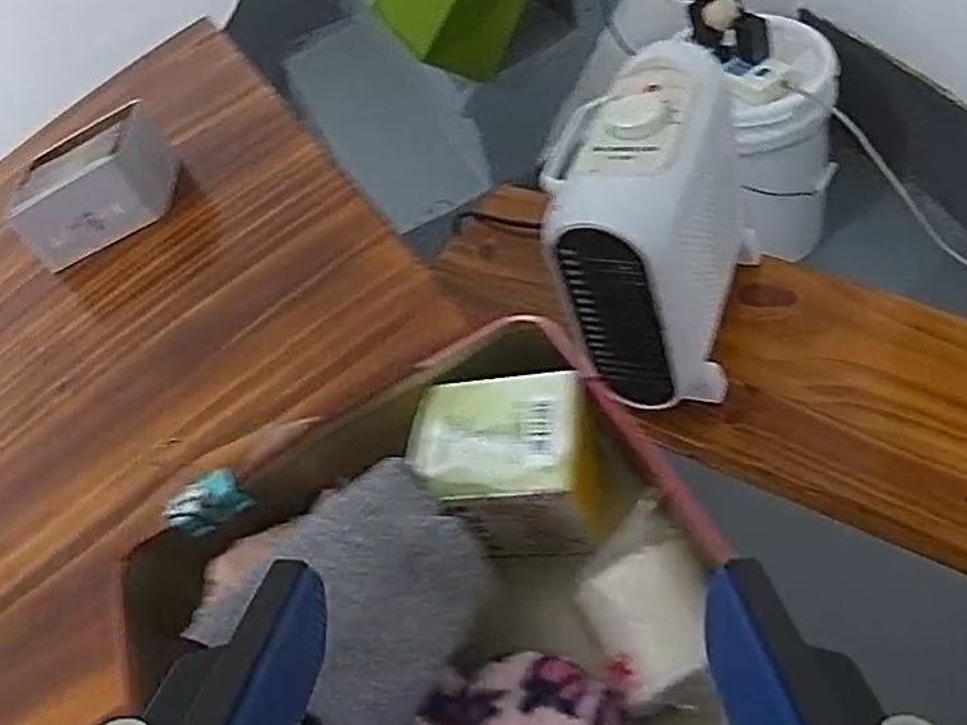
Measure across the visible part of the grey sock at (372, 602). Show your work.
True span ≈ 5.6 cm
Edge pixels: (297, 522), (440, 674)
Span in the image = √((440 − 297)² + (674 − 522)²) = 209 px
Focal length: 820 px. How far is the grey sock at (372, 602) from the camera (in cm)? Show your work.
Depth = focal length × true span / span in the image = 820 × 5.6 / 209 = 22.0 cm
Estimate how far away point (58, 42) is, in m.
1.633
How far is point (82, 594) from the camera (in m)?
0.332
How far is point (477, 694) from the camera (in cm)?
21.0
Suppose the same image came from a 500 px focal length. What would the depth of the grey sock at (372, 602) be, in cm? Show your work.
Depth = focal length × true span / span in the image = 500 × 5.6 / 209 = 13.4 cm
